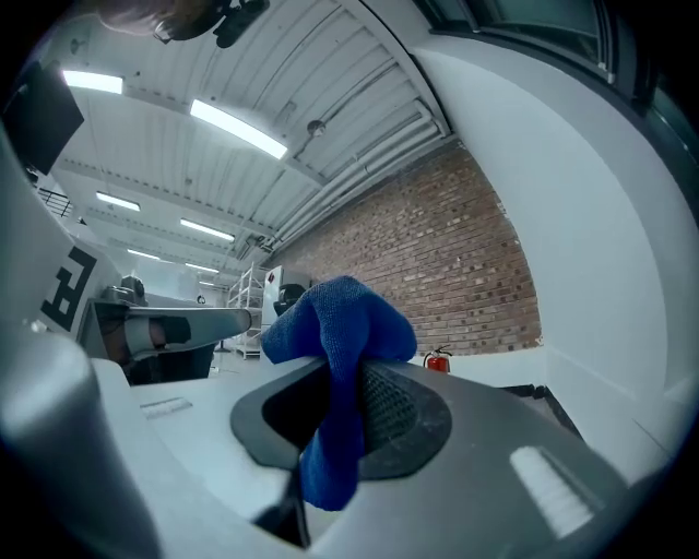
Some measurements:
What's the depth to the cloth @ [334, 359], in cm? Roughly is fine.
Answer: 9 centimetres
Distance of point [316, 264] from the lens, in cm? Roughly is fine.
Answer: 256 centimetres
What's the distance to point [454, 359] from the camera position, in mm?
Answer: 1035 millimetres
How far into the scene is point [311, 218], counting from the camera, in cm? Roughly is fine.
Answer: 265 centimetres
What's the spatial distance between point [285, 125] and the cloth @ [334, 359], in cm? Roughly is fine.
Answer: 236 centimetres
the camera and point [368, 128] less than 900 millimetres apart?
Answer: nope
